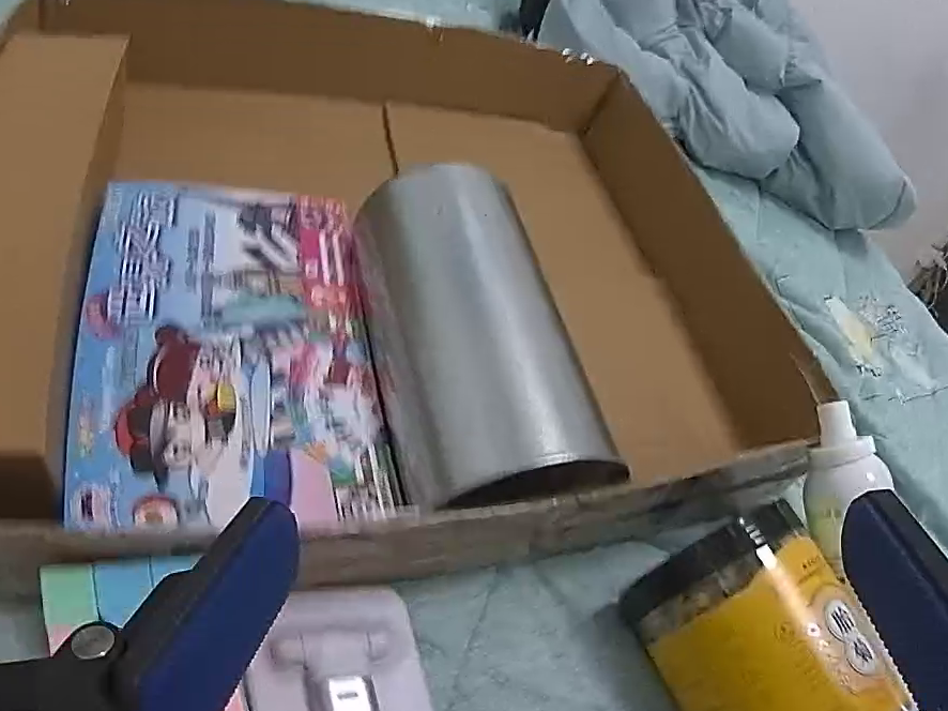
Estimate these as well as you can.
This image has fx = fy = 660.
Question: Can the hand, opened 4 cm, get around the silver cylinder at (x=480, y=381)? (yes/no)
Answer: No

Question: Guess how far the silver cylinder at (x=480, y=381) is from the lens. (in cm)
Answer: From the lens, the silver cylinder at (x=480, y=381) is about 24.0 cm away.

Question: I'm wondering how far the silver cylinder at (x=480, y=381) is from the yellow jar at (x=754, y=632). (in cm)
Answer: Between the yellow jar at (x=754, y=632) and the silver cylinder at (x=480, y=381), the distance is 14.1 cm.

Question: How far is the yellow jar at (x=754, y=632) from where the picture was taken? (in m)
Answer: The distance from the camera to the yellow jar at (x=754, y=632) is 0.221 m.

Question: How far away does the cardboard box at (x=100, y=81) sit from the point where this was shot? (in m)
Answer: The distance from the camera to the cardboard box at (x=100, y=81) is 0.267 m.

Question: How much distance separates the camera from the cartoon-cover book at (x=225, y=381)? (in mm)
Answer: The camera is separated from the cartoon-cover book at (x=225, y=381) by 234 mm.

